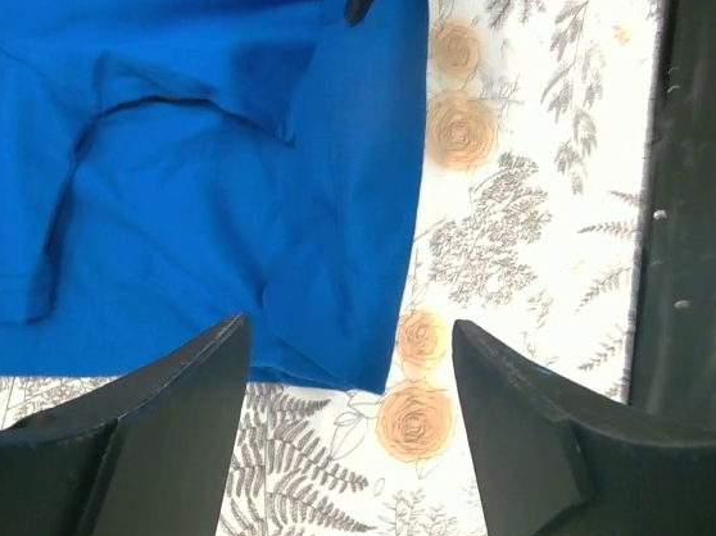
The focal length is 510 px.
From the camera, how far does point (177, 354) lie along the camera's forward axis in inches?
4.33

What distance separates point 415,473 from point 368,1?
0.215 metres

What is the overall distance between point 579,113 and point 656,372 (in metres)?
0.147

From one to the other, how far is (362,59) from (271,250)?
9.2cm

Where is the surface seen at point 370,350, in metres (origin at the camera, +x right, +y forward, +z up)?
(0.005, 0.187, -0.031)

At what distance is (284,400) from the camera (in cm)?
23.8

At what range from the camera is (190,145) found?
0.226 metres

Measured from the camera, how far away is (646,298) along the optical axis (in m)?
0.274

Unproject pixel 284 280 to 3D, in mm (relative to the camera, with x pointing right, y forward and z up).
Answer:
(-32, 217, -5)

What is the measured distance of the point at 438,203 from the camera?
0.253 metres

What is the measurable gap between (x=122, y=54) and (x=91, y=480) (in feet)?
0.653

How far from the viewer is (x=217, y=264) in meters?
0.225

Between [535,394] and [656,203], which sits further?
[656,203]

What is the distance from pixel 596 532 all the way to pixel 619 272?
9.30 inches

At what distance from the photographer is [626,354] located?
0.271 m

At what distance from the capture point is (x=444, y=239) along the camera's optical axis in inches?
9.98

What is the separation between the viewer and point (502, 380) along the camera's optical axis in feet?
0.327

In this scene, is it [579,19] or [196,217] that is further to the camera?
[579,19]

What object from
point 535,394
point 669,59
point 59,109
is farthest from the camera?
point 669,59

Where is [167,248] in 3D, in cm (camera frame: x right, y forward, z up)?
(-8.4, 22.1, 0.9)

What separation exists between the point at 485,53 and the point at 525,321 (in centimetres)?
14.0

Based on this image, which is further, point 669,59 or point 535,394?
point 669,59

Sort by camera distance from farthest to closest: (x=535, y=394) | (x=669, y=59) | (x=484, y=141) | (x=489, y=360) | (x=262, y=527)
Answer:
1. (x=669, y=59)
2. (x=484, y=141)
3. (x=262, y=527)
4. (x=489, y=360)
5. (x=535, y=394)
